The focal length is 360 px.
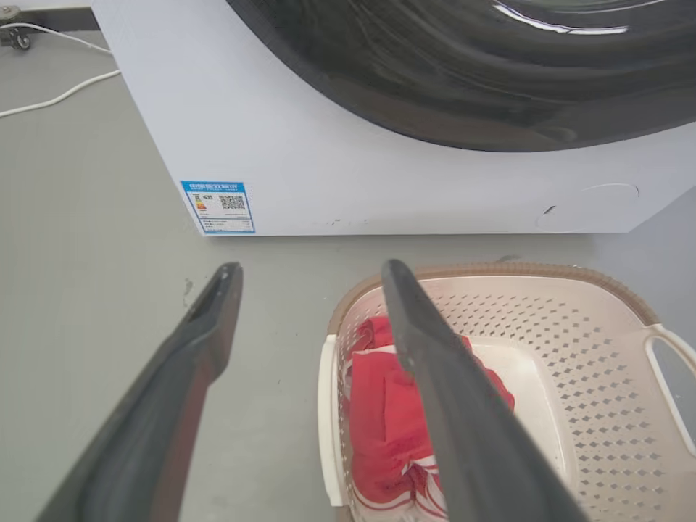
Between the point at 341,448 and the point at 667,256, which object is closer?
the point at 341,448

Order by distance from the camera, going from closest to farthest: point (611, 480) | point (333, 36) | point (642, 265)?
point (333, 36), point (611, 480), point (642, 265)

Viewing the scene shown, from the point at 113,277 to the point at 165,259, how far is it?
0.078 m

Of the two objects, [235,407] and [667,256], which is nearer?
[235,407]

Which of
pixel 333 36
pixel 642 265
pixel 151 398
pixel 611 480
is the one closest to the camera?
pixel 151 398

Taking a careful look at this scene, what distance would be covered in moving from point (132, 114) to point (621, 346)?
0.846m

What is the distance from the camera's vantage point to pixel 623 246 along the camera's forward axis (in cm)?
58.0

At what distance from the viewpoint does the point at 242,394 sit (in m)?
0.428

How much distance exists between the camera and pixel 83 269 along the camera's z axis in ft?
1.635

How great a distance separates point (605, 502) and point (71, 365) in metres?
0.626

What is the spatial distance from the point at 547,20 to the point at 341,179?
228 millimetres

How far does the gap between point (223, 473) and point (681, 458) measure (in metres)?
0.431

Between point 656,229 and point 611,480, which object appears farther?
point 656,229

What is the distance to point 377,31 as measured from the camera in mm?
230

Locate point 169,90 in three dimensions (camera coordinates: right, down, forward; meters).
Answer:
(-0.150, -0.144, 0.281)

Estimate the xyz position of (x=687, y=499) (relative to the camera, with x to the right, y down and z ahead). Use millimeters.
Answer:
(274, 193, 289)

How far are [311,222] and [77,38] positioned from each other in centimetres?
83.4

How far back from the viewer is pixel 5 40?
2.406 ft

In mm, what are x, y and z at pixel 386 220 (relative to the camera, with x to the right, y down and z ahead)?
(51, -56, 483)

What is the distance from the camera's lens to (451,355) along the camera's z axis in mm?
72

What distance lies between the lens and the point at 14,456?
1.238 ft

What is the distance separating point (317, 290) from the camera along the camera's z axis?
0.498 metres

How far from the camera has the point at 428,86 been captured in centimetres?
26.3
